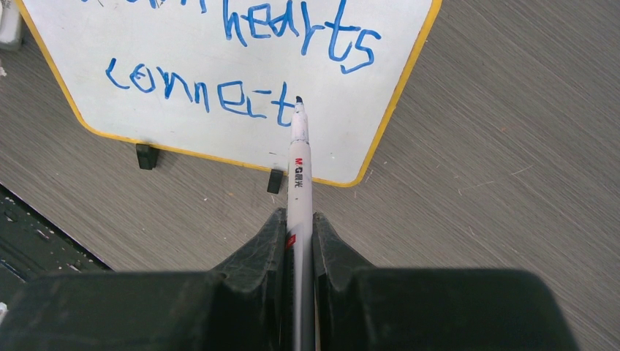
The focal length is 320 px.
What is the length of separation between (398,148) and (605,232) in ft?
0.899

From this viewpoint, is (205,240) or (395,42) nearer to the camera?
(395,42)

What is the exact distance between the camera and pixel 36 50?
35.4 cm

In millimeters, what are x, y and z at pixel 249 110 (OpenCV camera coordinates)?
(-50, -61, 281)

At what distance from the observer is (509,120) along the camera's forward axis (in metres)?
0.375

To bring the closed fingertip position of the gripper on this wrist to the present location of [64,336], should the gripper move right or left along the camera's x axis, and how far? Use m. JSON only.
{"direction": "left", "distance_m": 0.020}

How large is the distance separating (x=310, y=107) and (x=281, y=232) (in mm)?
176

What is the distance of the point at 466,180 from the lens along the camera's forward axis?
0.373 meters

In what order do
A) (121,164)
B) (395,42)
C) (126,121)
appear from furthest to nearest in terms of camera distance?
(121,164)
(126,121)
(395,42)

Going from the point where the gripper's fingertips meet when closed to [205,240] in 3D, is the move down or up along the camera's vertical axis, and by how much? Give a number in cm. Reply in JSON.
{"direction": "down", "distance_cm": 5.1}

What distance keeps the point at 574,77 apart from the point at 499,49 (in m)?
0.098

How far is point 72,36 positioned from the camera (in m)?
0.250

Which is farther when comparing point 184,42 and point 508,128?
point 508,128

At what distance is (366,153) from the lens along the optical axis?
29.9cm

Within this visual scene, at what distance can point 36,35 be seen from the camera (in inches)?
10.01

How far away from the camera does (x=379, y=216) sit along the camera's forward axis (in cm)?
37.0

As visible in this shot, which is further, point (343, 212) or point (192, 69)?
point (343, 212)

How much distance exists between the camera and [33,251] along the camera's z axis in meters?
0.352

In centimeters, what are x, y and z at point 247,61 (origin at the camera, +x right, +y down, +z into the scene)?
(-4.5, -9.2, 24.4)

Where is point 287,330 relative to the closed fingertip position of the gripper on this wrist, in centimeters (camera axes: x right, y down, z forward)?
(-0.2, 2.6, -5.7)

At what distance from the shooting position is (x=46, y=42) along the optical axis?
258 millimetres

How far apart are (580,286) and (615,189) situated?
12.6 cm

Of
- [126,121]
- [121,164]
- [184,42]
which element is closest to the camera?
[184,42]

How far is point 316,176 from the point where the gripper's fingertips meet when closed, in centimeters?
18.8

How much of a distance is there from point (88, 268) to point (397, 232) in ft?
1.172

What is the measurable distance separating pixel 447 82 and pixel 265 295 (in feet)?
1.253

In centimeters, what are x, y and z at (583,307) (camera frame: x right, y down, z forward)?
(33.6, 15.5, 37.9)
